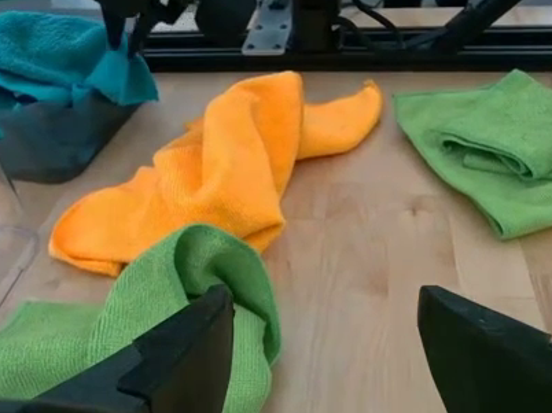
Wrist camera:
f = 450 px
**For alignment with the teal towel seen at 36,58, how should the TCP move across and up or down in its own frame? Use cm.**
22.7 left, 7.0 up

**Give the vertical distance between the gripper's pointing direction and the green towel seen at 59,336 in the hand-mounted camera view. Use cm.**
7.2 down

**Follow the gripper's pointing line: does it get within 2.9 centimetres of the orange towel seen at 216,179? Reply YES or NO.**
NO

